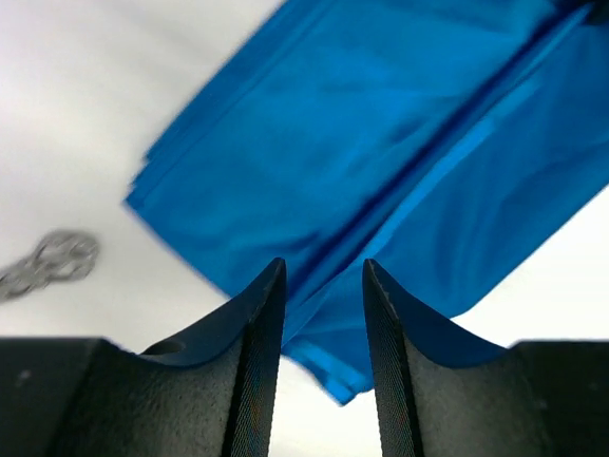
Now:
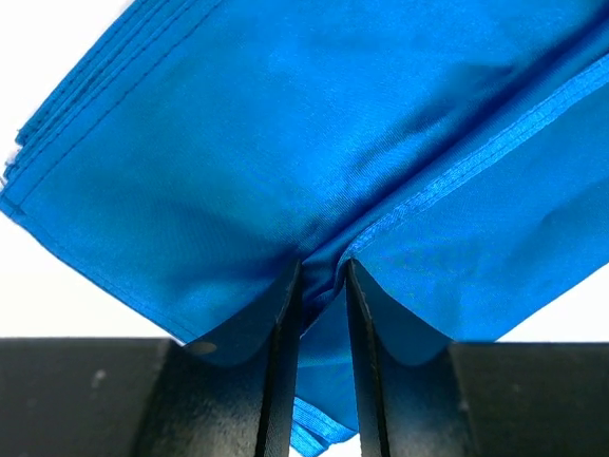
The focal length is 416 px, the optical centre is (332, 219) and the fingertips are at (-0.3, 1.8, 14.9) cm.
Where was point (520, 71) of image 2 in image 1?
[466, 96]
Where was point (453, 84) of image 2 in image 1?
[421, 109]
